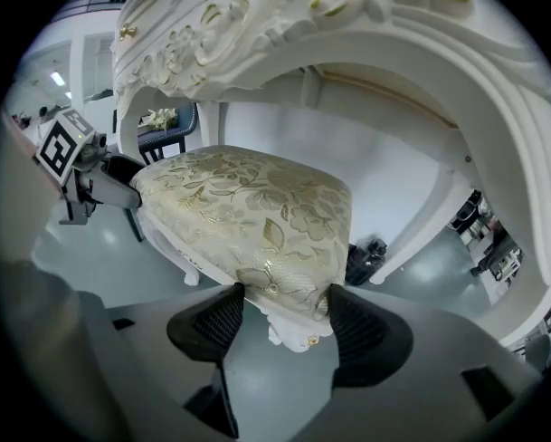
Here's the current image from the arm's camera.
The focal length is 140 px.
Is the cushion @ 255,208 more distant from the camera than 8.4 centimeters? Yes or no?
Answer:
Yes
